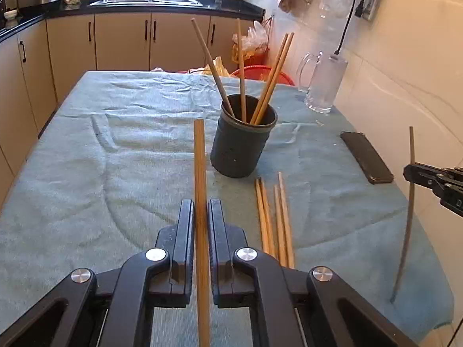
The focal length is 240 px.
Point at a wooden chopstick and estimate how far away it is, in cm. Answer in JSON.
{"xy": [202, 255], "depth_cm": 11.7}
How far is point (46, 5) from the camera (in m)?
1.169
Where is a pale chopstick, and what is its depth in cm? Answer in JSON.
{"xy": [219, 86], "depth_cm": 31.0}
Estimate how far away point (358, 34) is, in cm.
62.7
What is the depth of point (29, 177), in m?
0.299
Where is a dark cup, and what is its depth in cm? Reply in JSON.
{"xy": [239, 143], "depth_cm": 32.8}
